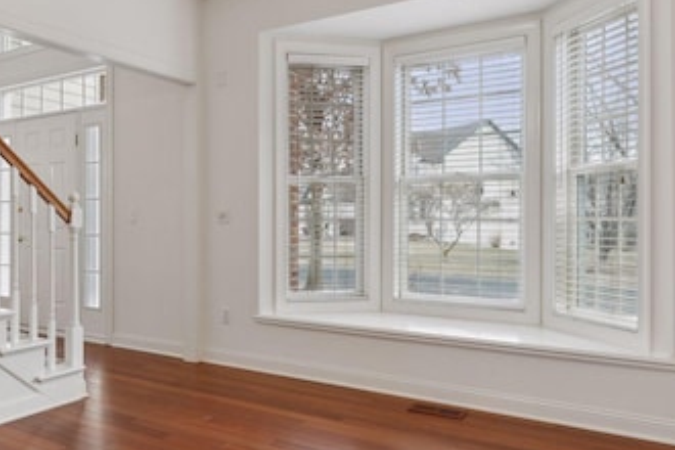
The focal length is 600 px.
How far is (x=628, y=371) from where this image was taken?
334cm

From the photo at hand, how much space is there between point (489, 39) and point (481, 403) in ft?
7.93

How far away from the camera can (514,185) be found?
4.26 metres

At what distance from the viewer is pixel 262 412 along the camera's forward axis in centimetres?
344

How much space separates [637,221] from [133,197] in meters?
3.69

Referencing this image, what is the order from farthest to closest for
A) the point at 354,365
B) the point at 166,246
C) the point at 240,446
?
the point at 166,246
the point at 354,365
the point at 240,446

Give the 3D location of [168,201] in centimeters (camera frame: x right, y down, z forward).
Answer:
(-142, -20, 480)

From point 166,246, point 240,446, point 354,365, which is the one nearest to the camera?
point 240,446

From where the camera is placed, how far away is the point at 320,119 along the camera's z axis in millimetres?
4580

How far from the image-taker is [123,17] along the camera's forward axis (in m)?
3.81

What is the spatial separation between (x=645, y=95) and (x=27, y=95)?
5.42 m

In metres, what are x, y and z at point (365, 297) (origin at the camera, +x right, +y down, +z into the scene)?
(0.18, 0.55, 4.60)

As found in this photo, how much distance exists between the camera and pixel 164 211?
190 inches

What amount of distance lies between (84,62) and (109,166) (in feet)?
3.58

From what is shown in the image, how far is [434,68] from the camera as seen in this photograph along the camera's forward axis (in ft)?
14.8

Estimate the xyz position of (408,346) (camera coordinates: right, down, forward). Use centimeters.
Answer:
(42, 78, 391)

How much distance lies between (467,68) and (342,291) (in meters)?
1.84

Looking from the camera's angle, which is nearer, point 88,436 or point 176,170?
point 88,436

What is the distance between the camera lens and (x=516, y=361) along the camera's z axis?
3.61 metres

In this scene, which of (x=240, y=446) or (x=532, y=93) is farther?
(x=532, y=93)

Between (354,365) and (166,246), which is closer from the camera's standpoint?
(354,365)

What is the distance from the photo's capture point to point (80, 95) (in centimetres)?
542

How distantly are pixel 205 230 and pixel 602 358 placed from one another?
2779 millimetres
